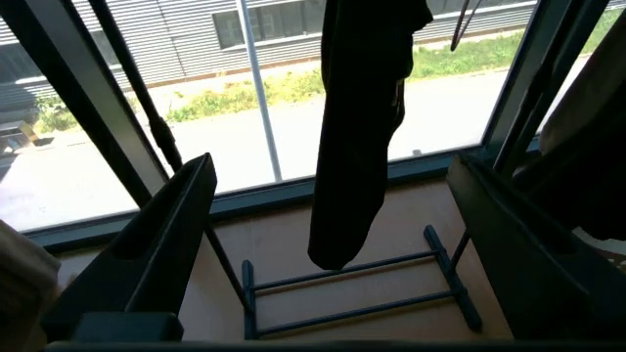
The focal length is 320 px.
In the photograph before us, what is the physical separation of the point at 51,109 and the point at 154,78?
1.201 feet

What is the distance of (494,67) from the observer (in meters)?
1.344

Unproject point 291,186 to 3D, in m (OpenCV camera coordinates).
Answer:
(-0.086, 0.038, 1.526)

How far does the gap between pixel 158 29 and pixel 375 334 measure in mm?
1256

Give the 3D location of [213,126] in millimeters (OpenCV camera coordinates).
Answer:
(-400, -215, 1325)

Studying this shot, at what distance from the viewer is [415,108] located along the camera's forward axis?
1.406 meters

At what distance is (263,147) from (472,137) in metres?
1.044

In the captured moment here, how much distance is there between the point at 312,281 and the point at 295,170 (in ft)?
1.836

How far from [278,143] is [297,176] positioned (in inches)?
8.82

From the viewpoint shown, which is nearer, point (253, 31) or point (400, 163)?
point (253, 31)

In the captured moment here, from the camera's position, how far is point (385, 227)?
138.2 centimetres

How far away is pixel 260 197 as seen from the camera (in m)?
1.495

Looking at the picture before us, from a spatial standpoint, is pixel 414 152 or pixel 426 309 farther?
pixel 414 152

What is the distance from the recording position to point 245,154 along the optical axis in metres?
1.450

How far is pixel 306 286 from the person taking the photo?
122.6 cm

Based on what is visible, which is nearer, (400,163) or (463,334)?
(463,334)

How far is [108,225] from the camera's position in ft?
4.842

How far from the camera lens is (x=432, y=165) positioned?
1546 millimetres

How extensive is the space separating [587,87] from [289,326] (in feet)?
4.709

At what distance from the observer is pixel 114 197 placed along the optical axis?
1416mm

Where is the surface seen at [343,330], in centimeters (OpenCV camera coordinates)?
(11.8, 53.2, 110.7)
